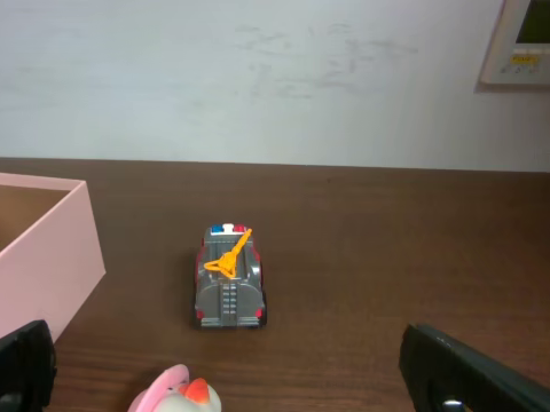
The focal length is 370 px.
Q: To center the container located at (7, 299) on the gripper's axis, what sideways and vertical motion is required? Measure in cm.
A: Left 14.6 cm, down 8.4 cm.
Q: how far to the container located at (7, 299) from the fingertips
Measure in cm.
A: 20.6 cm.
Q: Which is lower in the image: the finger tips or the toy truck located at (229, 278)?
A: The finger tips.
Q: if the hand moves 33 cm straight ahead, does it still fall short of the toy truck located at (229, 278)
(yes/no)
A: No.
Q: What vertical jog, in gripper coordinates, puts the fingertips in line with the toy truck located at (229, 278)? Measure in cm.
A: Down 9.2 cm.
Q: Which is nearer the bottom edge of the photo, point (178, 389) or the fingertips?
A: Point (178, 389).
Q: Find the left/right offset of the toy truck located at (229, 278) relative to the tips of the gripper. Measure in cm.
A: Left 0.2 cm.
